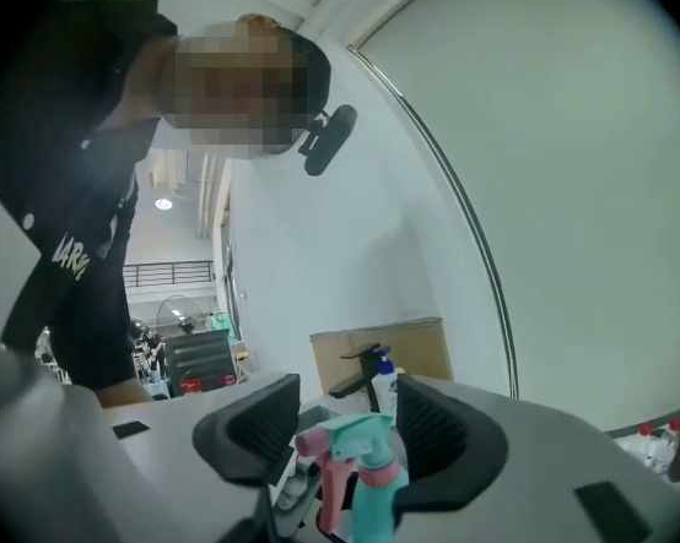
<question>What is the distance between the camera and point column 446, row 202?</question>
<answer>Roughly 35.8cm from the viewpoint.</answer>
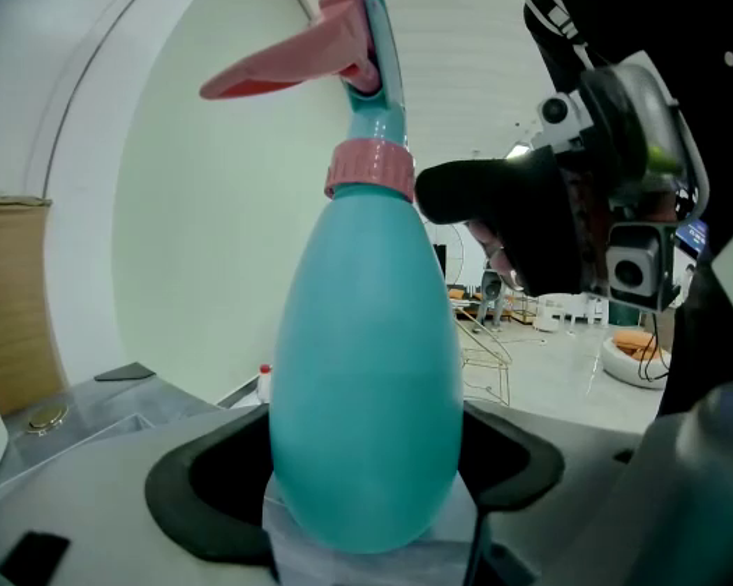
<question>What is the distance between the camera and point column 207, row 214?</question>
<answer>Roughly 48.9cm from the viewpoint.</answer>
